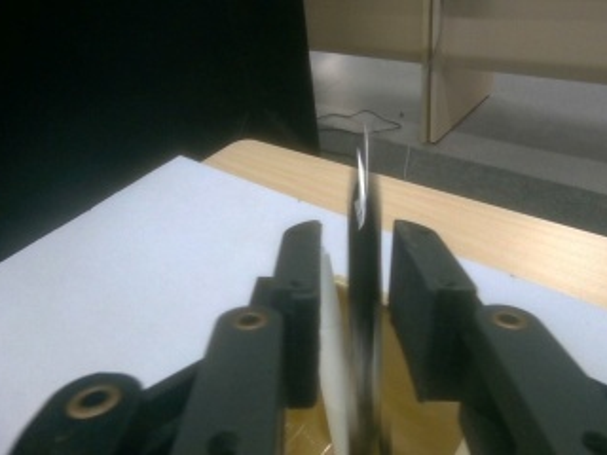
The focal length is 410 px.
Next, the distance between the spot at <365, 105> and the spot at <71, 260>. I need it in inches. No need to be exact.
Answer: That's roughly 74 inches.
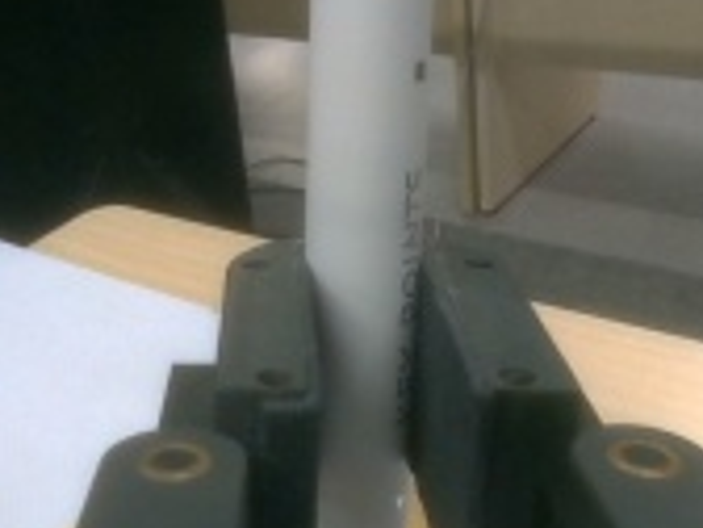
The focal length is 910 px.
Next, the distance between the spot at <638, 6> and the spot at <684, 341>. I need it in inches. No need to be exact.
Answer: That's roughly 49 inches.
